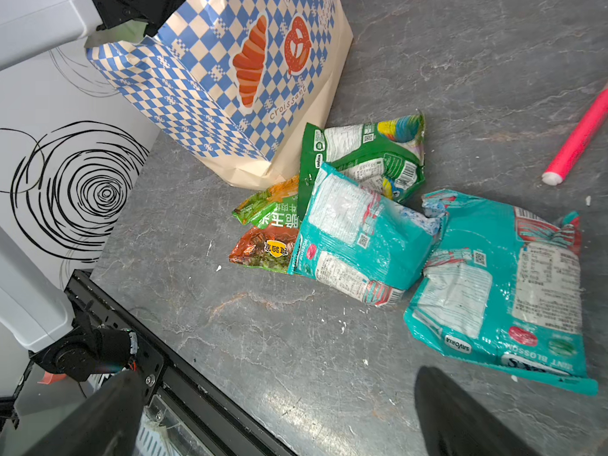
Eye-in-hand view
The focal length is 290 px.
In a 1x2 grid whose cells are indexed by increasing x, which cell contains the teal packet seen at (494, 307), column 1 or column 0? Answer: column 1
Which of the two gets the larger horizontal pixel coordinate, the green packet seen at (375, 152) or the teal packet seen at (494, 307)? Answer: the teal packet
